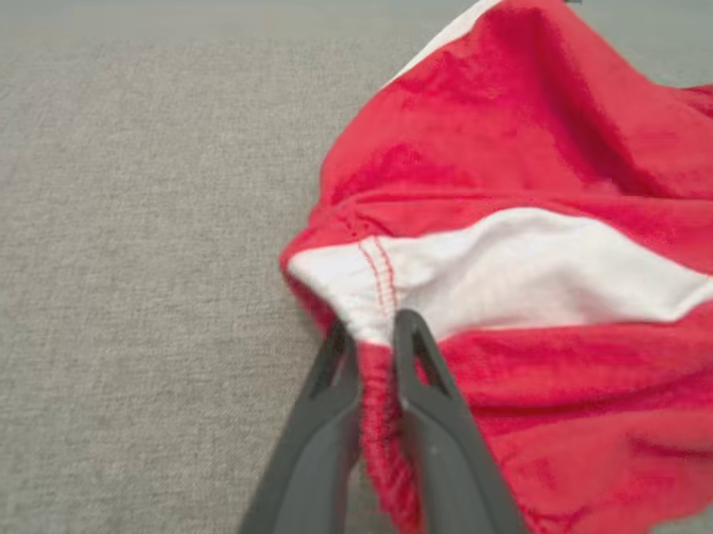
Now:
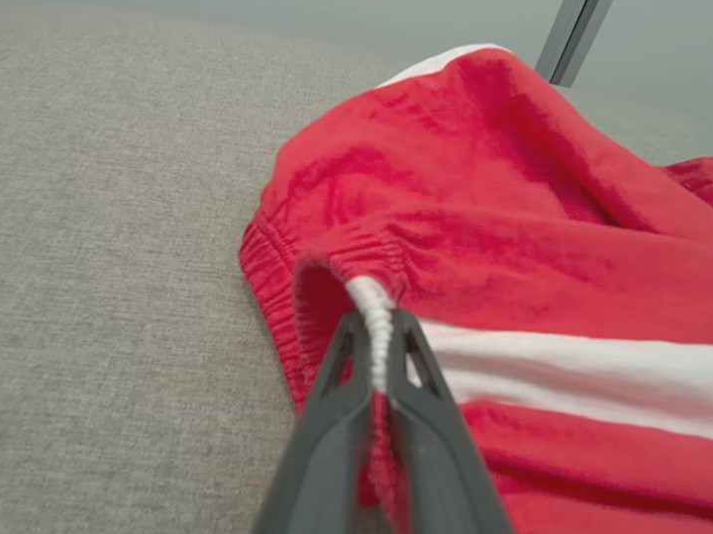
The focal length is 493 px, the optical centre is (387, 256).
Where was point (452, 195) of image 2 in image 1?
[500, 186]
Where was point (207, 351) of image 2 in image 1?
[288, 401]
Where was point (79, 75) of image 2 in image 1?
[85, 102]
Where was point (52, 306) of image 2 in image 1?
[130, 378]
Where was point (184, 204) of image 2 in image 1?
[228, 239]
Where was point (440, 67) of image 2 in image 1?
[468, 28]
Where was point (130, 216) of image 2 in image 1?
[178, 263]
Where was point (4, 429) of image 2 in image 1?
[119, 515]
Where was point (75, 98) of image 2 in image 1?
[89, 132]
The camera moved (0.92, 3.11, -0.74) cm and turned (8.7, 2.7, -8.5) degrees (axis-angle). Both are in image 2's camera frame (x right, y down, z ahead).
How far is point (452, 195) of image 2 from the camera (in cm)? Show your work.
Same point in image 1: (500, 186)
Lens distortion: small
With the camera's turn undone = (500, 186) rotated by (-8.7, -2.7, 8.5) degrees = (479, 277)
Parallax in y = 277 - 195 = 82 px
Pixels from centre = 277 - 256 = 21 px
Depth = (focal length · move down - pixels from centre · move ahead) / parallax = (493 · 3.11 - 21 · (-0.74)) / 82 = (1533.23 - (-15.54)) / 82 = 1548.77 / 82 = 18.9 cm
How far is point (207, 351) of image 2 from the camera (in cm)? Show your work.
Same point in image 1: (288, 401)
Lens distortion: small
With the camera's turn undone = (288, 401) rotated by (-8.7, -2.7, 8.5) degrees = (230, 469)
Parallax in y = 469 - 351 = 118 px
Pixels from centre = 469 - 256 = 213 px
Depth = (focal length · move down - pixels from centre · move ahead) / parallax = (493 · 3.11 - 213 · (-0.74)) / 118 = (1533.23 - (-157.62)) / 118 = 1690.85 / 118 = 14.3 cm
